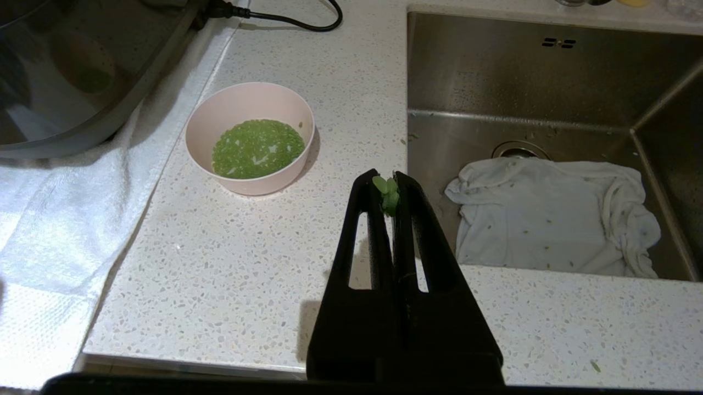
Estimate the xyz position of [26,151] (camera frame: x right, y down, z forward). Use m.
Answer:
(-0.271, -0.038, 0.292)

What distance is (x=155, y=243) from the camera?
31.4 cm

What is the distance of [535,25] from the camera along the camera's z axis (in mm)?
508

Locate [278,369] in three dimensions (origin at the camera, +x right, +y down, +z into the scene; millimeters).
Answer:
(-57, 130, 267)

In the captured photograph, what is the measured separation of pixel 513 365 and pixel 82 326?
0.341 metres

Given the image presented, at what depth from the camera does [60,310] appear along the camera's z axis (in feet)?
0.929

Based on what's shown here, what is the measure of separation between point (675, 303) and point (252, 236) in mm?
373

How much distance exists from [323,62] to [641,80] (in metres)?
0.508

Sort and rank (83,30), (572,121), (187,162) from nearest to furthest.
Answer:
1. (83,30)
2. (187,162)
3. (572,121)

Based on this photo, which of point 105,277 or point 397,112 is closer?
point 105,277

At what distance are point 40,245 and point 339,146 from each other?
282 mm

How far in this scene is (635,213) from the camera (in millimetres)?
540

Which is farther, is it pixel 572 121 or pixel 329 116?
pixel 572 121

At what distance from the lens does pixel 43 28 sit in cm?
23.4

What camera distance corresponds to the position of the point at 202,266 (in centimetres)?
30.5

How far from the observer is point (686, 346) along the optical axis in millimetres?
288

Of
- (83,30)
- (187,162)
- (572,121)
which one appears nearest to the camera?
(83,30)

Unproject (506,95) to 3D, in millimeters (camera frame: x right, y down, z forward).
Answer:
(263, -175, 608)

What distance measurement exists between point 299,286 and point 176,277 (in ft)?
0.347

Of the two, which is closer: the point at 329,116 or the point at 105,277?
the point at 105,277

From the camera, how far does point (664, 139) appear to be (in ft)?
1.861

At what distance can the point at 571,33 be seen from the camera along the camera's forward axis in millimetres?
512

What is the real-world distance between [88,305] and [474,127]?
60.1 cm
